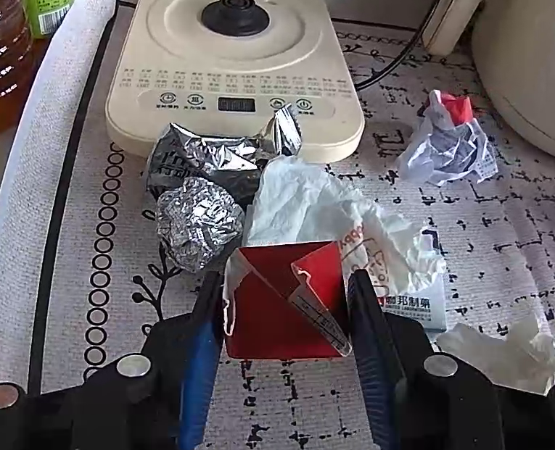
Is pixel <24, 255> farther from the camera than pixel <436, 124>, or is it the other way around? Answer in JSON.
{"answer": "pixel <436, 124>"}

Work out how far pixel <187, 165> is from the camera's viewpoint. (Unit: millimetres) Answer in JSON.
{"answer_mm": 222}

From where this photo was taken, how far away is pixel <93, 249>? (Unit: millimetres) Answer in JSON.
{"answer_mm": 235}

Any idea how far pixel <436, 124> is from pixel <307, 220>? (Unit: millimetres) Answer in JSON.
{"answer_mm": 113}

